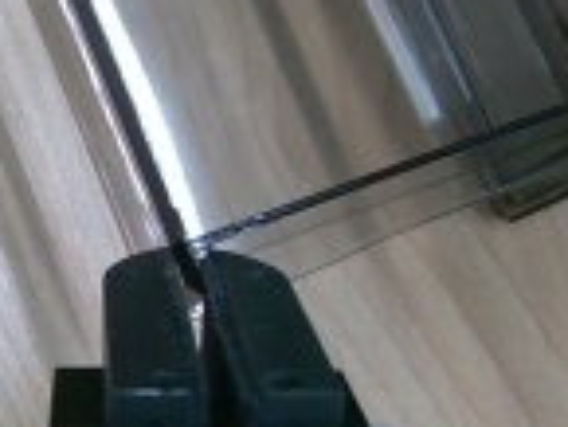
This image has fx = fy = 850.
- distance from camera to the point at (103, 76): 0.17 meters
- point-to-point distance the point at (88, 17)–the point at (17, 295): 0.06 meters
- which farther the point at (37, 146) or the point at (468, 291): the point at (468, 291)
